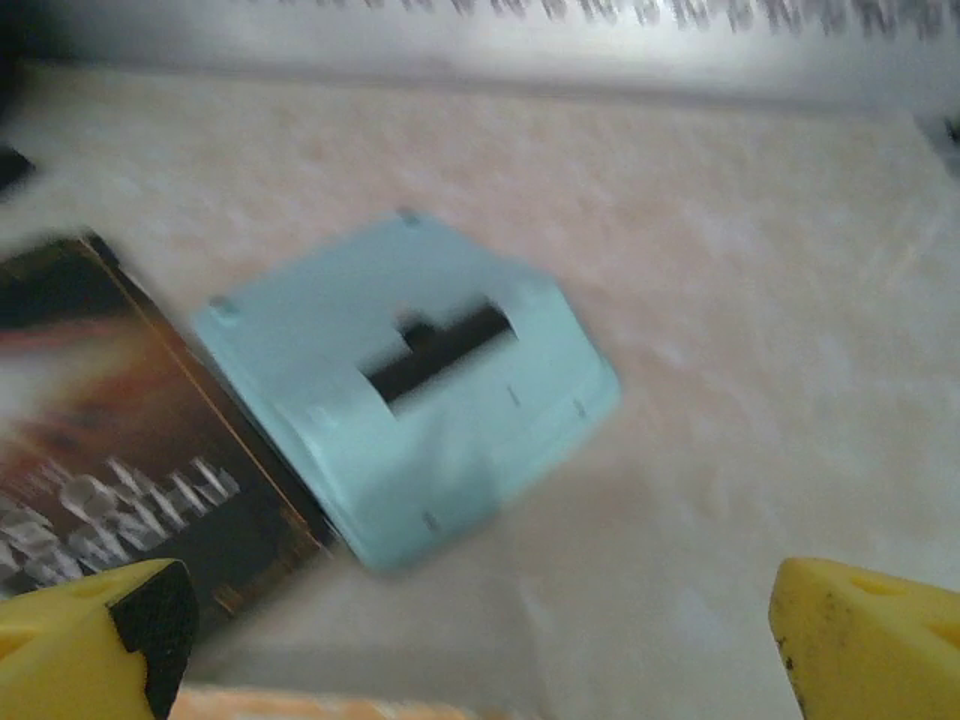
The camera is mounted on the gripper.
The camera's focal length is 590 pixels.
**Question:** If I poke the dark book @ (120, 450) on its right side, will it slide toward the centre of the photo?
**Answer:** No.

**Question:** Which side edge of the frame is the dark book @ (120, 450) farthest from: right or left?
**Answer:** Right.

